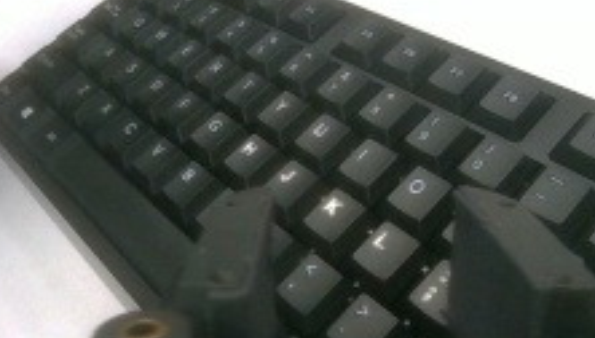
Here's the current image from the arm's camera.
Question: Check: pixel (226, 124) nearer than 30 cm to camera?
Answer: yes

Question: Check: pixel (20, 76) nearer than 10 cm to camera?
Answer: no

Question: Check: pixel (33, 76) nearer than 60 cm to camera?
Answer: yes

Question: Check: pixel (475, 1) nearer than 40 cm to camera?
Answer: yes

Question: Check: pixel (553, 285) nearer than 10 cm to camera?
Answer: yes

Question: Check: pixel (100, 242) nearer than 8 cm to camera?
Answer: no

